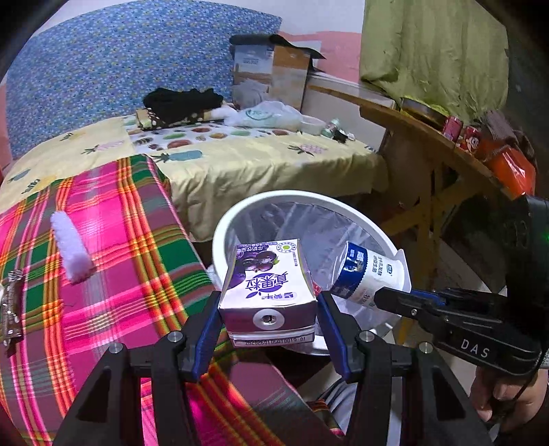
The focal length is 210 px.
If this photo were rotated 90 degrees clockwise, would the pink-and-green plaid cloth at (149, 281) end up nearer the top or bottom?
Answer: Top
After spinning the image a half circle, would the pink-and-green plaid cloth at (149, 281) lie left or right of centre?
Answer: Right
